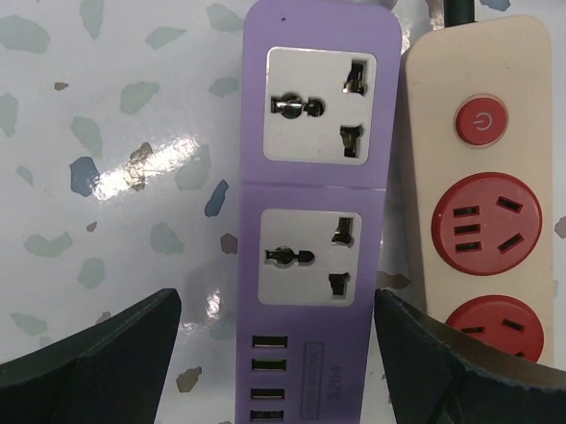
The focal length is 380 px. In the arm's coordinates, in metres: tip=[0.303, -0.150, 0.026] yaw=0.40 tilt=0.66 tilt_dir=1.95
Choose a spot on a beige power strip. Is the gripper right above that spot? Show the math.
Beige power strip: pixel (477, 79)
Where the gripper would land: (275, 295)
Gap right in the picture ≈ 0.066 m
Gap up in the picture ≈ 0.079 m
Picture right, in the arm's axes = (cos(yaw), sin(yaw)) = (cos(0.40), sin(0.40)) = (0.921, 0.389)
Picture up, in the arm's axes = (-sin(yaw), cos(yaw)) = (-0.389, 0.921)
Move = gap right * picture right + gap up * picture up = 0.066 * (0.921, 0.389) + 0.079 * (-0.389, 0.921) = (0.030, 0.098) m
Goal = tip + move = (0.303, -0.150) + (0.030, 0.098) = (0.333, -0.052) m
Length of the move = sqrt(0.030^2 + 0.098^2) = 0.102 m
Lined up (within 0.02 m)? 0.102 >= 0.02, so no
